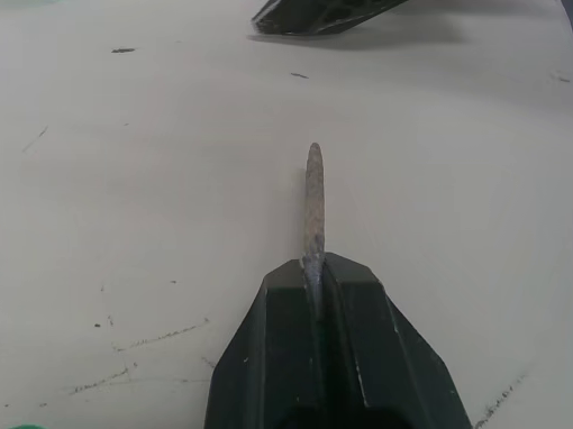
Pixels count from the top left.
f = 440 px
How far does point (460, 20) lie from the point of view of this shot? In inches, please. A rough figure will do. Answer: 7 in
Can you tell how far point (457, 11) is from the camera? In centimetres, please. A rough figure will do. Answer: 18 cm
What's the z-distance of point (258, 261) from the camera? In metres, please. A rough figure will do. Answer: 0.11 m
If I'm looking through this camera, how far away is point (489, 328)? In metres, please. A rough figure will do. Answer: 0.10 m
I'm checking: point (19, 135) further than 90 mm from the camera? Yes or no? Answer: yes
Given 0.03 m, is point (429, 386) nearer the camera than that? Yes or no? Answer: no
